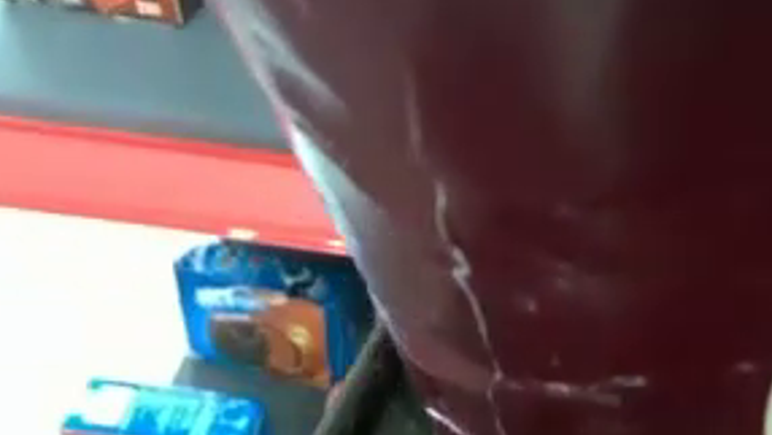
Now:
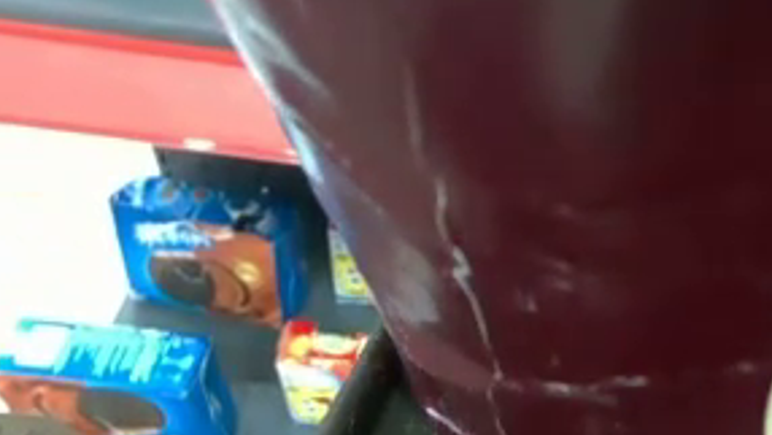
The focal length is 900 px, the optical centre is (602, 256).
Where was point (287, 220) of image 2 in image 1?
[336, 285]
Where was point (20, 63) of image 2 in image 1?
[108, 165]
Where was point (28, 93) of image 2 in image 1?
[114, 190]
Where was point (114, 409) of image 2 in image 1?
out of view
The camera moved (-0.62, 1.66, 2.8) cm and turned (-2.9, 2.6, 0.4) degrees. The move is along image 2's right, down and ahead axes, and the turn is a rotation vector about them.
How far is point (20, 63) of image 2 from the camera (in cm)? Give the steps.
In image 1: (108, 165)
Lens distortion: small
With the camera's turn undone = (108, 165) rotated by (2.9, -2.6, -0.4) degrees = (49, 119)
Parallax in y = 119 - 63 = 56 px
Pixels from centre = 119 - 256 = -137 px
Depth = (focal length * move down - pixels from centre * move ahead) / parallax = (900 * 1.66 - (-137) * 2.8) / 56 = (1494 - (-383.6)) / 56 = 1877.6 / 56 = 33.5 cm
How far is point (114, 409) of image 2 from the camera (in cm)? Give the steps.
In image 1: out of view, so can't triangulate
Depth by eye ≈ 59.9 cm
